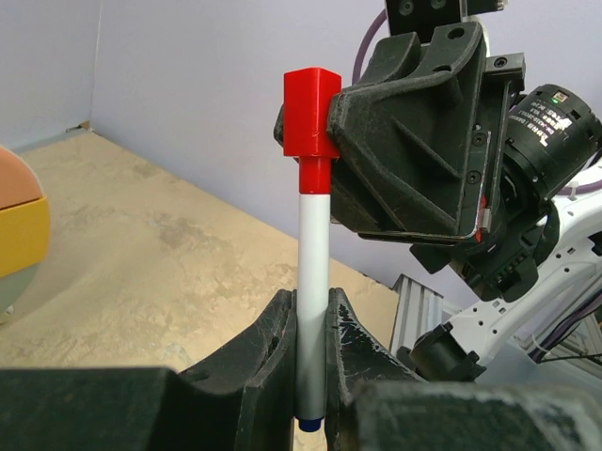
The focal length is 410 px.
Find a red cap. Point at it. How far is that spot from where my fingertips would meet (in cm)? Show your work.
Where the fingertips would meet: at (314, 295), depth ≈ 14.8 cm
Red cap: at (310, 84), depth ≈ 10.8 cm
Forward = object depth - fingertip depth = 10.8 - 14.8 = -4.0 cm
Right of the fingertips ≈ 0.1 cm
Down from the fingertips ≈ -6.3 cm
Distance = √(forward² + right² + down²) = √((-4.0)² + 0.1² + (-6.3)²) = 7.5 cm
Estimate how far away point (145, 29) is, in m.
0.73
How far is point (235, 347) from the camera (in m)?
0.09
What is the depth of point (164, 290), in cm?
57.6
